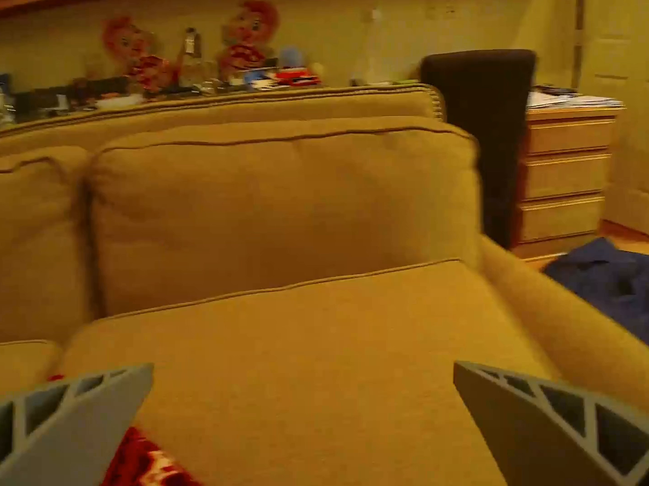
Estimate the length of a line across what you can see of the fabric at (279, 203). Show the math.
Actual span ≈ 63.7 cm
Edge pixels: (94, 227), (476, 178)
Span in the image = √((476 − 94)² + (227 − 178)²) = 385 px
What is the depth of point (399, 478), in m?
0.341
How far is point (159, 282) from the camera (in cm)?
64.8
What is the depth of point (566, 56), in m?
2.255
